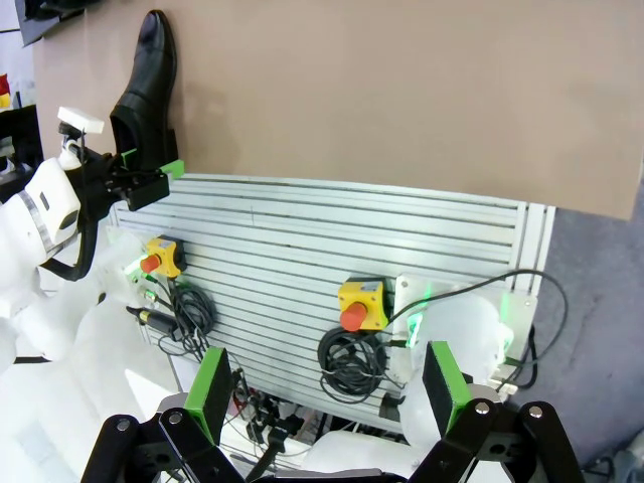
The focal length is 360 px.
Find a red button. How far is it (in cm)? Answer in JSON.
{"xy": [352, 319], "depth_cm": 57.0}
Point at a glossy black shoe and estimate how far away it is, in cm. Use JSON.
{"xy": [139, 115], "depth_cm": 43.9}
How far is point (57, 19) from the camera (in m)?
0.46
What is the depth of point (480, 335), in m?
0.50
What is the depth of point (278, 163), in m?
0.47
